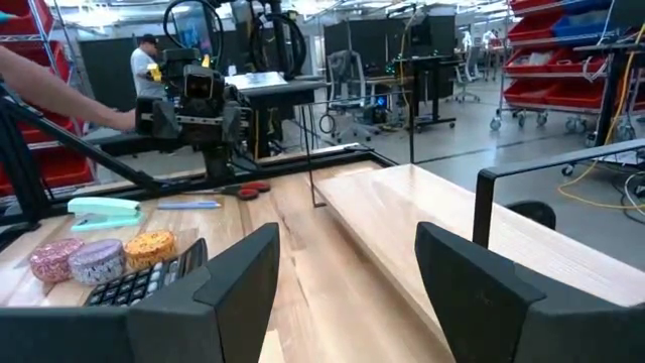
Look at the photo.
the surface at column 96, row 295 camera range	37 centimetres
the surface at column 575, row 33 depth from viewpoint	325 centimetres
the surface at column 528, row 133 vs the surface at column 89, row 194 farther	the surface at column 528, row 133
